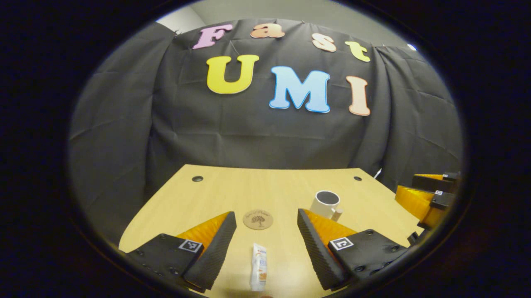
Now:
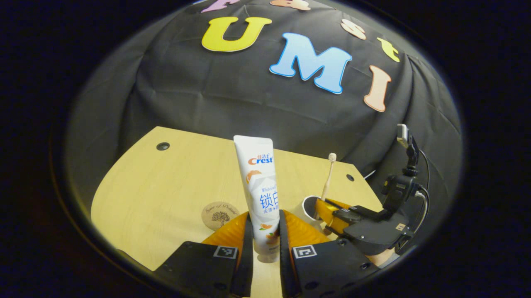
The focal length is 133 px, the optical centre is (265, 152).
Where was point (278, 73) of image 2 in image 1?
[277, 106]
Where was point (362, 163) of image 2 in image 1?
[367, 164]
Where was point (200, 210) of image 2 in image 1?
[241, 217]
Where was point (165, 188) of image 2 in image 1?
[210, 207]
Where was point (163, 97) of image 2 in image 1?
[185, 138]
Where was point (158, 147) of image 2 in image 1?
[193, 180]
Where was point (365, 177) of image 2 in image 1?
[374, 176]
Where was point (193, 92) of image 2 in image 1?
[212, 132]
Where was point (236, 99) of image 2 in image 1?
[249, 135]
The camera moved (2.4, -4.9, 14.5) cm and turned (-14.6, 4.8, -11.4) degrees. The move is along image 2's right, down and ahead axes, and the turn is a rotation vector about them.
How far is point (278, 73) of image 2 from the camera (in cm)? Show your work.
In image 1: (277, 106)
Lens distortion: too large to triangulate
Estimated depth ≈ 53.9 cm
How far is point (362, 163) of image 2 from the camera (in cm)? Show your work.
In image 1: (367, 164)
Lens distortion: too large to triangulate
Estimated depth ≈ 80.5 cm
